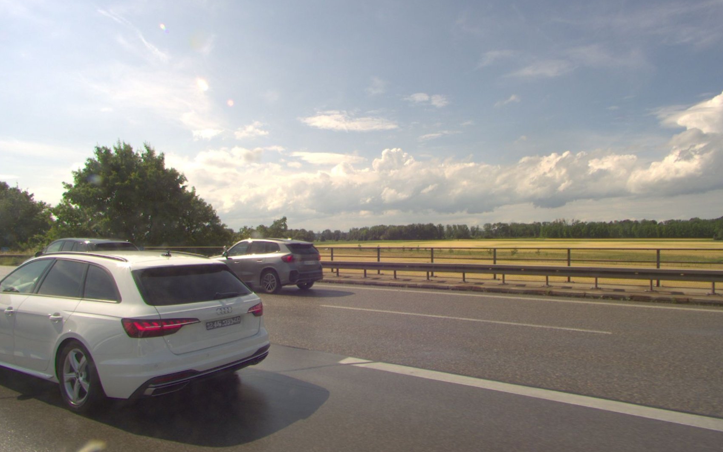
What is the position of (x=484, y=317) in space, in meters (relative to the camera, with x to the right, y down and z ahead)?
(2.49, 1.78, 8.46)

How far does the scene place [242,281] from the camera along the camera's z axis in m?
4.46

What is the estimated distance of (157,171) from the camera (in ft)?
104

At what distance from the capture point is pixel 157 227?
3171 centimetres

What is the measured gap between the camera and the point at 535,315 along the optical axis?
28.8 ft

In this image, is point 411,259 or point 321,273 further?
point 411,259

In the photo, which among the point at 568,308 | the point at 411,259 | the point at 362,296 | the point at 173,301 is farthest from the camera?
the point at 411,259

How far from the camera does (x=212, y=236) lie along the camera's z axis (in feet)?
118

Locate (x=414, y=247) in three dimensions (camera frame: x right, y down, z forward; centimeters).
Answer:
(206, 84, 1646)

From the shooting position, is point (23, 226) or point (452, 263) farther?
point (23, 226)

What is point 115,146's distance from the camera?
1308 inches

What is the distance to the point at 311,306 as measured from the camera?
32.4 feet

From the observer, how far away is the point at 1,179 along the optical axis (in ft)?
157

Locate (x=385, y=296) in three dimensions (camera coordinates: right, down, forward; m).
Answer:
(0.68, 1.91, 11.76)

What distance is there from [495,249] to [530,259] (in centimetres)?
121

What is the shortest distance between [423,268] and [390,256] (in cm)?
230

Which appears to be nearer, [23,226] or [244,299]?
[244,299]

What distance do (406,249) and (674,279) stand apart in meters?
8.60

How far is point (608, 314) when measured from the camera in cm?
879

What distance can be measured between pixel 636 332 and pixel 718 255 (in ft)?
23.1

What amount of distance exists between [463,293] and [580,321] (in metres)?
4.59

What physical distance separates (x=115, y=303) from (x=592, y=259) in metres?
13.5

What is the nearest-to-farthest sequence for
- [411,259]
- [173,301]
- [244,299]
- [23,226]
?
1. [173,301]
2. [244,299]
3. [411,259]
4. [23,226]
